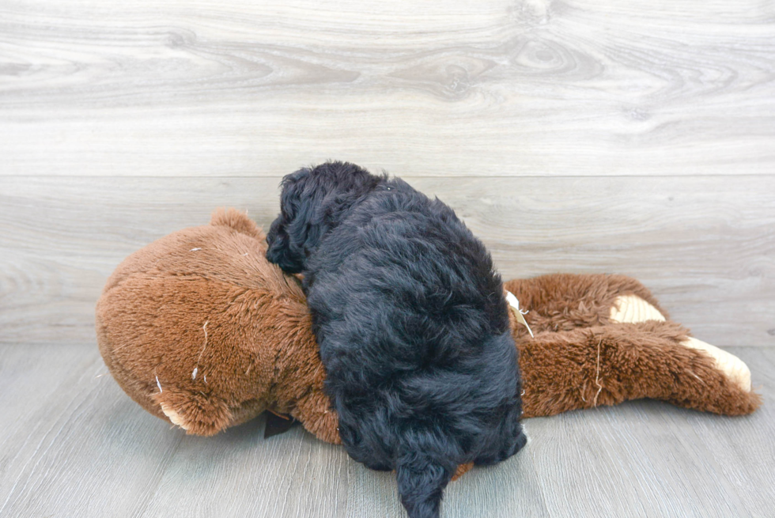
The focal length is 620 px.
### Is the brown teddy bear out past 1 m from the camera? Yes or no?
No

### Is distance camera to the point at (686, 28) smaller than 0.3 m? Yes or no?
No

### What is the distance between the brown teddy bear at (267, 347) and the point at (268, 32), measured point to point?
About 0.283 m

### If I'm looking through this camera, how far away is the point at (655, 191)?
About 0.583 m

### What's the camera's distance to the point at (268, 32)?
About 0.549 m

### Let me know the depth of the point at (654, 119).
About 0.567 m

